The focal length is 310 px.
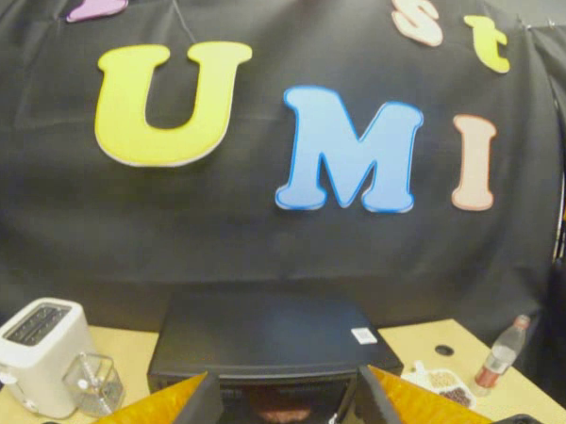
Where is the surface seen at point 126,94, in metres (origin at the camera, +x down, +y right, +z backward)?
(-0.292, -0.328, -0.537)

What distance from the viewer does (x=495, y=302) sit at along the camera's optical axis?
757 millimetres

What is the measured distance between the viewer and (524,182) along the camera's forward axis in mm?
738

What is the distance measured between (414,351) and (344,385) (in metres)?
0.362

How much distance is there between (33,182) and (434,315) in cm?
112.7

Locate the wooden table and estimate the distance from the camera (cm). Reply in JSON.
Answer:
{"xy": [129, 350], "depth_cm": 53.8}

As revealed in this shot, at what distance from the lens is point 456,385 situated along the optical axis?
44.0cm

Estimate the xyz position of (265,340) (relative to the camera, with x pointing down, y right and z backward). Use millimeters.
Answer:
(203, -24, -384)

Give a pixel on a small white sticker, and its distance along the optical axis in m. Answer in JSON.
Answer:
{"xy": [364, 335], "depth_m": 0.401}

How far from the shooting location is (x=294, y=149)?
62.4 cm

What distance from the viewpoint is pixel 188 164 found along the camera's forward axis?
0.584m

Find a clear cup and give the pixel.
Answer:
(94, 383)

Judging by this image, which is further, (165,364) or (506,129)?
(506,129)

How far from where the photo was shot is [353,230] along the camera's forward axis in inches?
26.48

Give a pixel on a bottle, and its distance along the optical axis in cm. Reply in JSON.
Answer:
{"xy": [500, 356], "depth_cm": 38.4}

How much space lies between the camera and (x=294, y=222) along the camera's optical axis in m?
0.645

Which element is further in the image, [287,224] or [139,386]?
[287,224]

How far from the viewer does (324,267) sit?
671mm

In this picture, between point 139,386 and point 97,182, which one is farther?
point 97,182

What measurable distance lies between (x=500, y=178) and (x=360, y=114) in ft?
1.630

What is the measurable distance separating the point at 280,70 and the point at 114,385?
0.779 m
